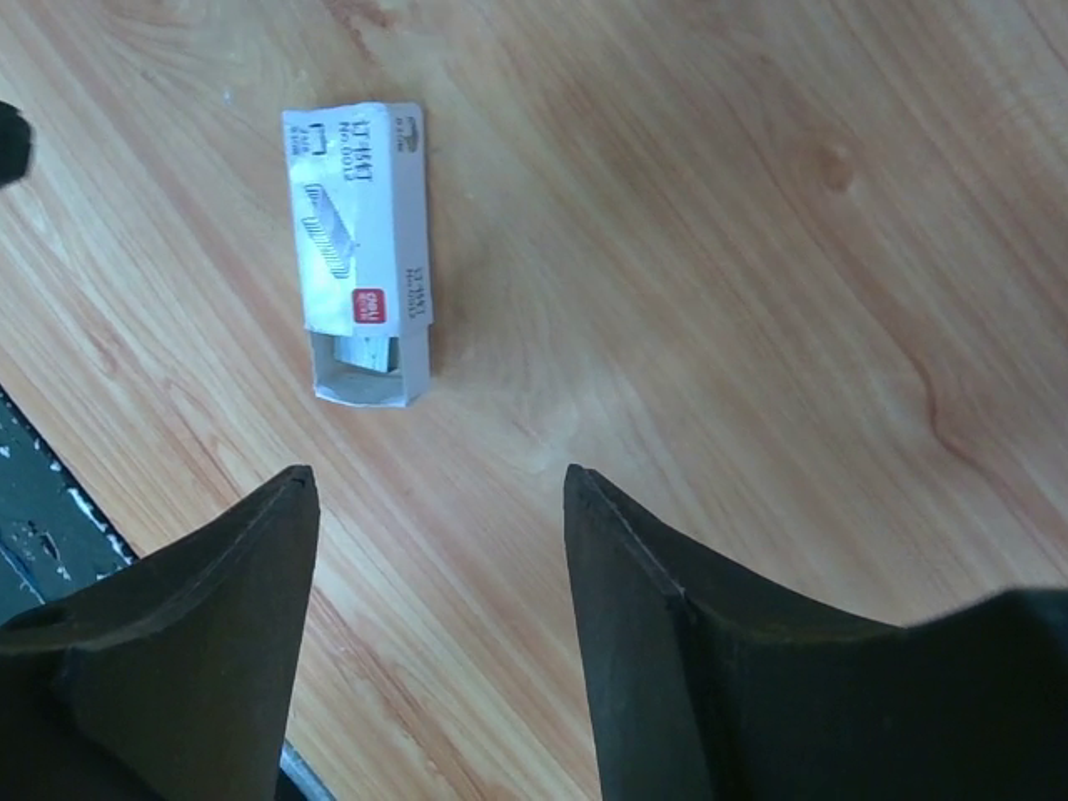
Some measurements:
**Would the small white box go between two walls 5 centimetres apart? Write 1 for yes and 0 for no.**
1

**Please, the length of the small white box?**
7.2 centimetres

